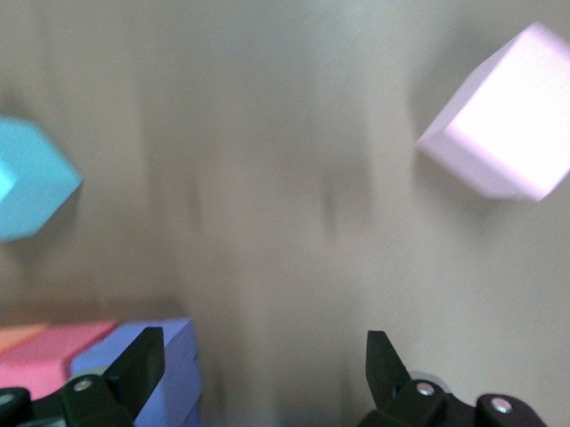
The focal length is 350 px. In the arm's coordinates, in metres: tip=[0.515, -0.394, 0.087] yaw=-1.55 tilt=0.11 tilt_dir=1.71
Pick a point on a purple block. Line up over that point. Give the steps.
Purple block: at (179, 375)
Spot straight below the gripper: (287, 288)
Error right in the image: about -0.074 m
Error up in the image: about -0.054 m
Image right, in the arm's axes = (cos(yaw), sin(yaw)) = (cos(-1.55), sin(-1.55)) = (0.021, -1.000)
Image up, in the arm's axes = (-sin(yaw), cos(yaw)) = (1.000, 0.021)
Move = error right * image right + error up * image up = -0.074 * (0.021, -1.000) + (-0.054) * (1.000, 0.021) = (-0.056, 0.073) m
Goal = tip + move = (0.515, -0.394) + (-0.056, 0.073) = (0.459, -0.321) m
Distance to move = sqrt((-0.056)^2 + 0.073^2) = 0.092 m
Lined up before the move (within 0.02 m)? 0.092 >= 0.02, so no
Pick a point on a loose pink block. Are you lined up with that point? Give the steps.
Loose pink block: at (508, 116)
Spot straight below the gripper: (287, 288)
Error right in the image: about 0.118 m
Error up in the image: about 0.109 m
Image right, in the arm's axes = (cos(yaw), sin(yaw)) = (cos(-1.55), sin(-1.55)) = (0.021, -1.000)
Image up, in the arm's axes = (-sin(yaw), cos(yaw)) = (1.000, 0.021)
Move = error right * image right + error up * image up = 0.118 * (0.021, -1.000) + 0.109 * (1.000, 0.021) = (0.111, -0.116) m
Goal = tip + move = (0.515, -0.394) + (0.111, -0.116) = (0.626, -0.510) m
Distance to move = sqrt(0.111^2 + (-0.116)^2) = 0.161 m
Lined up (within 0.02 m)? 0.161 >= 0.02, so no
